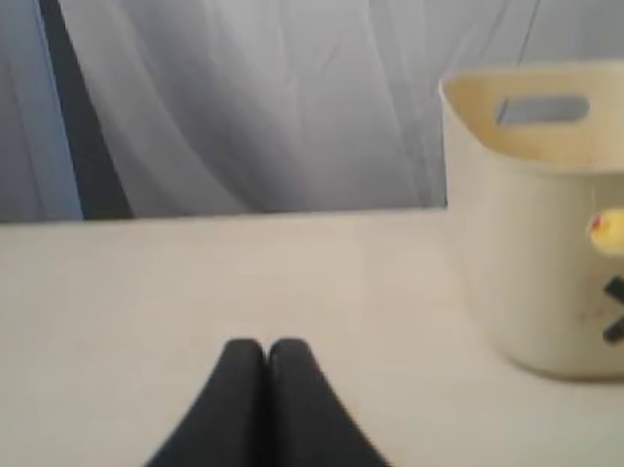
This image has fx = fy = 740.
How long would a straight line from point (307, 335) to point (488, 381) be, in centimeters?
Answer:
12.5 cm
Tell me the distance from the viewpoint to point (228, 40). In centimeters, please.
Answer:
85.6 cm
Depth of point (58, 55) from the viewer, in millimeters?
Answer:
941 mm
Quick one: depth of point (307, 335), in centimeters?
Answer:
53.0 cm
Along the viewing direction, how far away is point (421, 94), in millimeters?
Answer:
829 mm
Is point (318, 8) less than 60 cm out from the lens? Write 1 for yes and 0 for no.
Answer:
0
